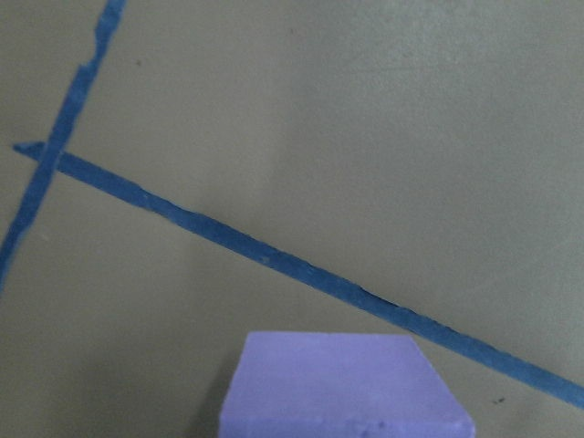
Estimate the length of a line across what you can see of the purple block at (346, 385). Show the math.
Actual span ≈ 6.1 cm
Endpoints: (231, 385), (445, 385)
Span in the image = 445 − 231 = 214 px
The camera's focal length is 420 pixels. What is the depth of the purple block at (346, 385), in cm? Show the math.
Distance from the camera = focal length × actual span / span in the image = 420 × 6.1 / 214 = 12.0 cm
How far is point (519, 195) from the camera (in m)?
0.198
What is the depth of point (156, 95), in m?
0.199
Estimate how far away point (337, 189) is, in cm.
19.9
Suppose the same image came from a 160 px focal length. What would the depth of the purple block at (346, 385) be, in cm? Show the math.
Distance from the camera = focal length × actual span / span in the image = 160 × 6.1 / 214 = 4.6 cm
